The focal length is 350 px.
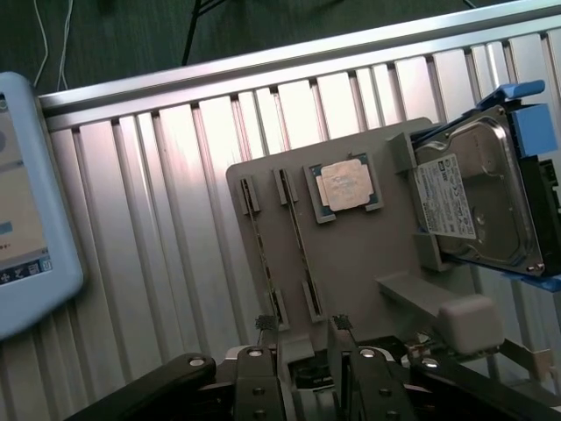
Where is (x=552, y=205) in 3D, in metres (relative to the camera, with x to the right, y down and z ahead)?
(0.150, -0.005, 0.187)

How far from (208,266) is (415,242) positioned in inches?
7.91

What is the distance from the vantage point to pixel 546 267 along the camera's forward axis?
0.187 meters

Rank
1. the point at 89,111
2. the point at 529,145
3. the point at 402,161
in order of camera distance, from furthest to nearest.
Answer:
1. the point at 89,111
2. the point at 402,161
3. the point at 529,145

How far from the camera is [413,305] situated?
25.1 cm

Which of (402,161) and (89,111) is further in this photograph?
(89,111)

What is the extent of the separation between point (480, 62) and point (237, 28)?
3.216 ft

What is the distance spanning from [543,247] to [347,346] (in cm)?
14.4

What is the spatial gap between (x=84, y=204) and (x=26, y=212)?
48 millimetres

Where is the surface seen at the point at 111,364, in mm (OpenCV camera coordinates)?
(-166, 148, 339)

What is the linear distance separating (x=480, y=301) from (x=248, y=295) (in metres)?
0.204

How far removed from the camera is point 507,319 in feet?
1.126

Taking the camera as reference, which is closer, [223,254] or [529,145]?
[529,145]

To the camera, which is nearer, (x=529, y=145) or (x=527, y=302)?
(x=529, y=145)

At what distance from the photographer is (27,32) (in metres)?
1.167

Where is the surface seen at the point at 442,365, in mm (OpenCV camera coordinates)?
(47, 44, 99)

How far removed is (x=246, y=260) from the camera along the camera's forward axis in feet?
1.106

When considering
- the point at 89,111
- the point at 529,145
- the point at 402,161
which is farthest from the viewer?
the point at 89,111

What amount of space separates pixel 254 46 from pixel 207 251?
3.240 feet

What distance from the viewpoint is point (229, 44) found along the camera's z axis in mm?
1133

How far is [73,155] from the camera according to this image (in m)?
0.339

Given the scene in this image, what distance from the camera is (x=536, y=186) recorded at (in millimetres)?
188

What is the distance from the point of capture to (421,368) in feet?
0.324
